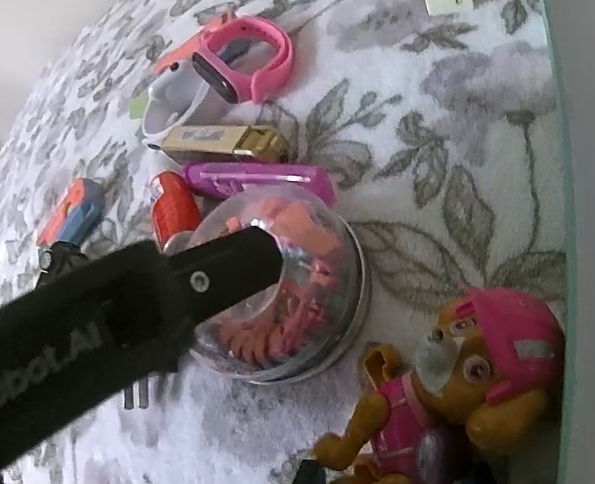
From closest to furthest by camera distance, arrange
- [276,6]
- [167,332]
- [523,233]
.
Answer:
[167,332] < [523,233] < [276,6]

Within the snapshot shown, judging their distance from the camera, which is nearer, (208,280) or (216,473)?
(208,280)

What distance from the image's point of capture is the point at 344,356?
0.147m

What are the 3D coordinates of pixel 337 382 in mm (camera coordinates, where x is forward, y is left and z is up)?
(145, -14, -50)

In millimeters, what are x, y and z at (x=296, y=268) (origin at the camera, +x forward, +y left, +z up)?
(136, 0, -8)

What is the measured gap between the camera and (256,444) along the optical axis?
153 mm

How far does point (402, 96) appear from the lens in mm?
180

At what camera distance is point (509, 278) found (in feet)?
0.415

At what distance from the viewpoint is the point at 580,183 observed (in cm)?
12.2

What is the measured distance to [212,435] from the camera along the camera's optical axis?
166mm

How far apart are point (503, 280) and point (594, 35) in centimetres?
12.5

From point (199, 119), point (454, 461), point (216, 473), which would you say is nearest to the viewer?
point (454, 461)

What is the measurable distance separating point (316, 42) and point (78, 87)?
0.384 metres

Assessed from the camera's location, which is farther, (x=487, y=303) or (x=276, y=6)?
(x=276, y=6)

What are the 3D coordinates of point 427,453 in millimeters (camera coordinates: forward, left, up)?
(93, -32, -52)

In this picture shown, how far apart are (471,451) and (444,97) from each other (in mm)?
139

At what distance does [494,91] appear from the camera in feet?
0.516

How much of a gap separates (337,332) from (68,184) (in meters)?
0.319

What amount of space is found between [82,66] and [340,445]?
59.9cm

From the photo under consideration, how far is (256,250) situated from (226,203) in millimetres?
50

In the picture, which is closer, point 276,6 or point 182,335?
point 182,335

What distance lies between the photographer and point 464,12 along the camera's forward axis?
0.605 ft

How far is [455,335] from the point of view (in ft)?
0.319
